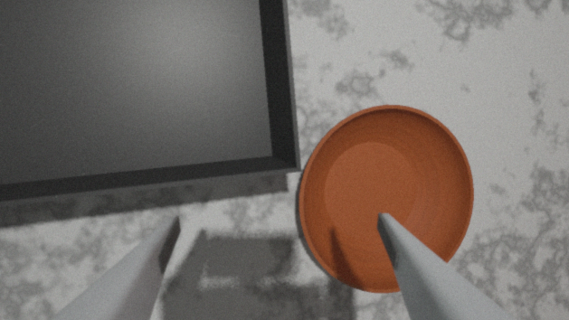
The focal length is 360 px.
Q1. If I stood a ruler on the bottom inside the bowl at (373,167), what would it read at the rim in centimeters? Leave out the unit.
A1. 3.3

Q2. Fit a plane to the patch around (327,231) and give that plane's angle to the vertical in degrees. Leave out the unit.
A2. 50

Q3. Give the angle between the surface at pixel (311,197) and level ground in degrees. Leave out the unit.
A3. 46

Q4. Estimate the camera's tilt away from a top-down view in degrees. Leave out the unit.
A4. 13

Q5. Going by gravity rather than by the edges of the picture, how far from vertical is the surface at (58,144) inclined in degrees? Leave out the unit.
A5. 90

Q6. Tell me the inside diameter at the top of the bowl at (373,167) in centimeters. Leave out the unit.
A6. 13.3

